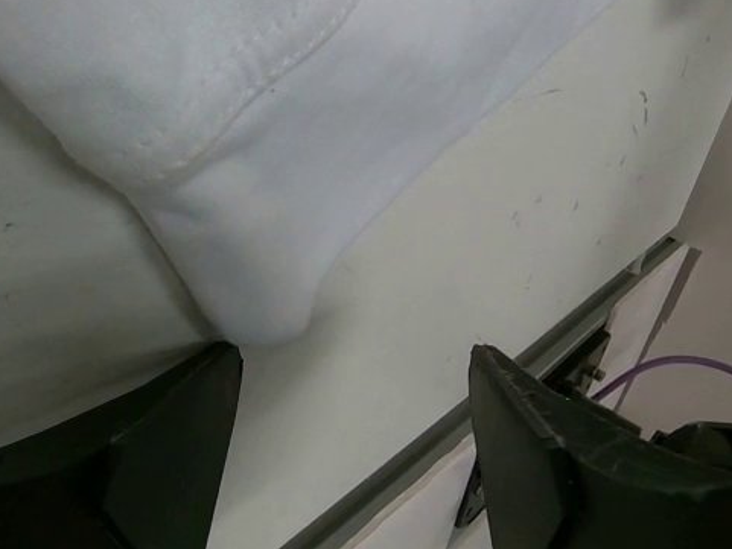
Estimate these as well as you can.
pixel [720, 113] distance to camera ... 0.474 metres.
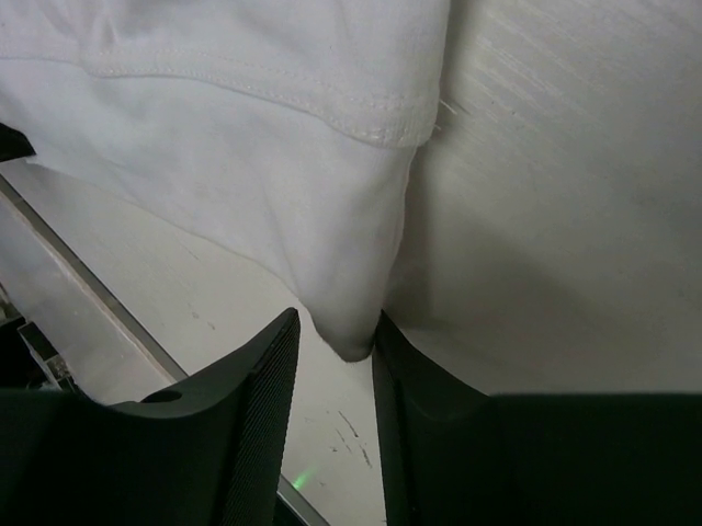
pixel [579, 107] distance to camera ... 0.079 metres.
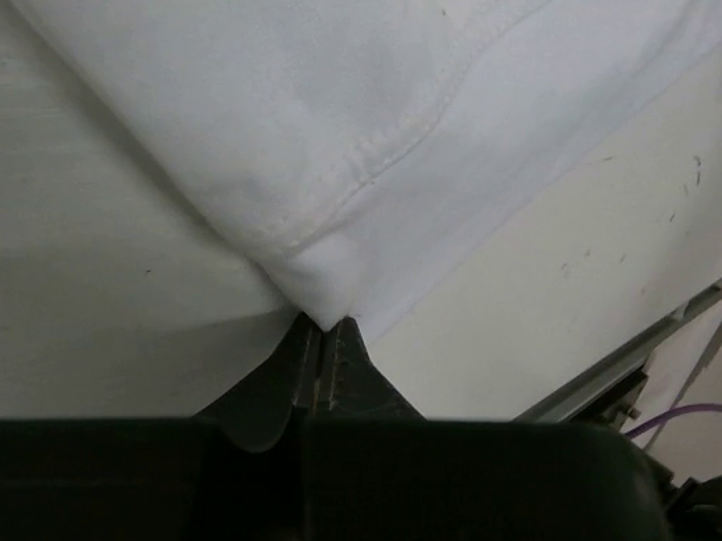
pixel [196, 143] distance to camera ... 0.097 metres.
